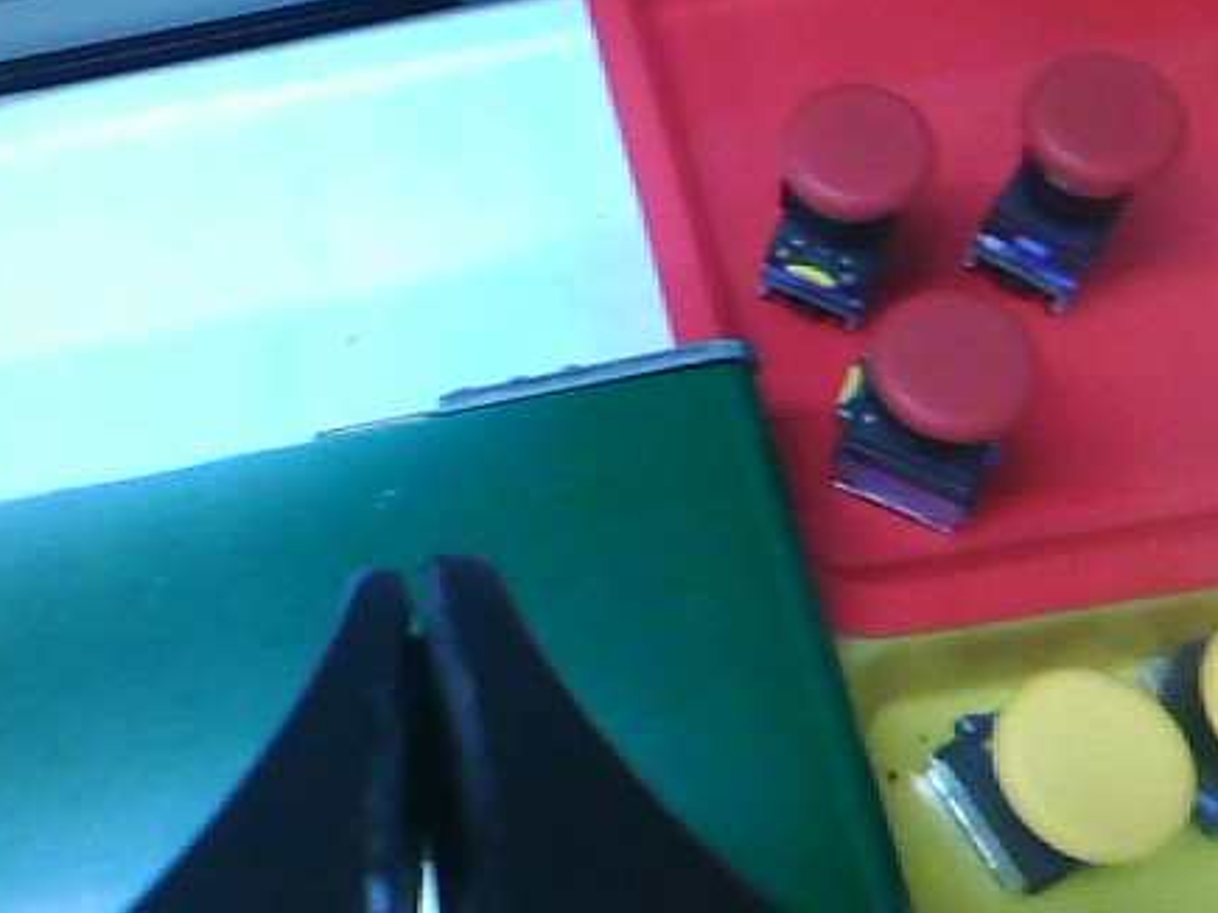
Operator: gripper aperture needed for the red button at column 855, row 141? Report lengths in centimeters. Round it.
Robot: Probably around 4 cm.
